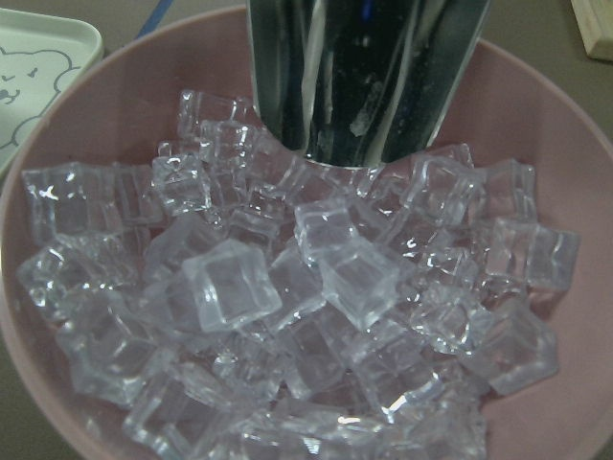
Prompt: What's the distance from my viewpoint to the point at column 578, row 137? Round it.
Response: 7 inches

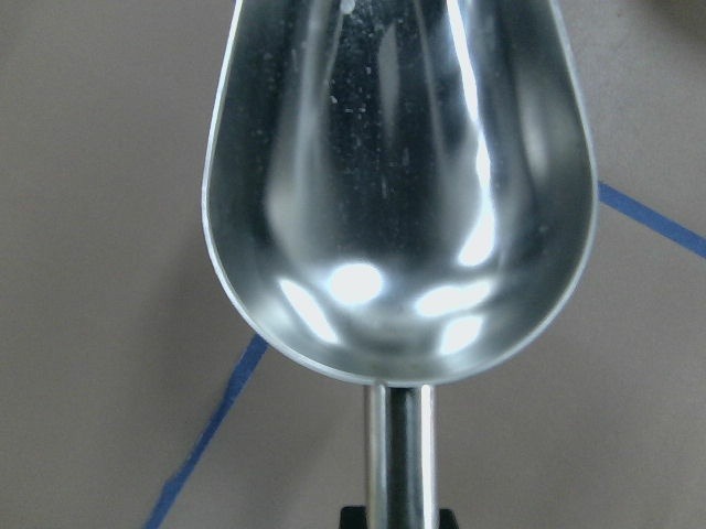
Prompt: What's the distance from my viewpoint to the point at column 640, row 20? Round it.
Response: 12 inches

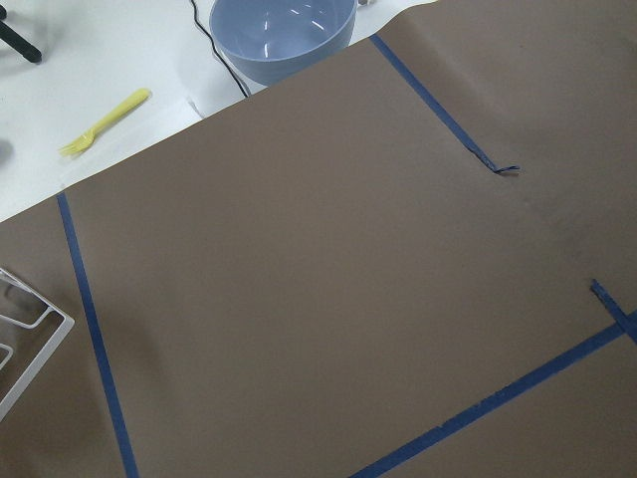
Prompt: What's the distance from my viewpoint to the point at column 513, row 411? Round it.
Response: 14 inches

